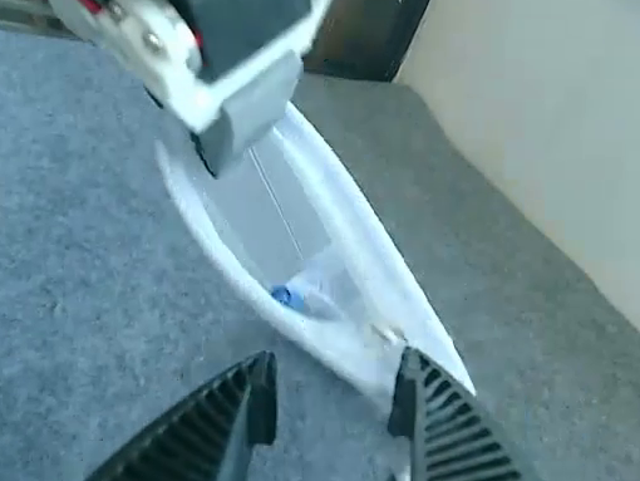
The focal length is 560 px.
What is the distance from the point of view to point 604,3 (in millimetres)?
500

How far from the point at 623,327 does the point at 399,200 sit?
20.5cm

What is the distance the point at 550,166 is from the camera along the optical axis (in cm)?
55.6

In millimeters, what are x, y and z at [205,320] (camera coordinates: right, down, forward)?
(-65, 45, 317)

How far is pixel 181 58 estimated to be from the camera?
0.12m

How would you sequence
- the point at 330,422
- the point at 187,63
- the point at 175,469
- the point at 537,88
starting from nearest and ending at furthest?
the point at 175,469
the point at 187,63
the point at 330,422
the point at 537,88

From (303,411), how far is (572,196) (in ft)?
1.21

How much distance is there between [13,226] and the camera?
0.32 m

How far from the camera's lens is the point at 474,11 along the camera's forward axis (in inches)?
24.79

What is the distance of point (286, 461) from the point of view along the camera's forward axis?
270 mm

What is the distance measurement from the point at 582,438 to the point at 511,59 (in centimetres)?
39.5

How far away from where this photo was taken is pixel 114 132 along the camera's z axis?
42.2 centimetres

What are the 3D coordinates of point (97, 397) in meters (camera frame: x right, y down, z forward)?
(-0.104, 0.073, 0.262)

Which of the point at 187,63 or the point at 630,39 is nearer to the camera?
the point at 187,63

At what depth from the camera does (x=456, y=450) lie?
9.3 centimetres

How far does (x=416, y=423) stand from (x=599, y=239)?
47.9cm

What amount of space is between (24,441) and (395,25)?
643mm

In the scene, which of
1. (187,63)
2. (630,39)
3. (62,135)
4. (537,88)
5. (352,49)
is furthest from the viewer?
(352,49)

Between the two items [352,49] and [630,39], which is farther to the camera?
[352,49]

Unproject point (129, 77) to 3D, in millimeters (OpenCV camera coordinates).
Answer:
(-162, -139, 487)

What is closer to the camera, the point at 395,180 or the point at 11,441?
the point at 11,441

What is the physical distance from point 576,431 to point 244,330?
0.708ft

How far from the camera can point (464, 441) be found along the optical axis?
0.10 m
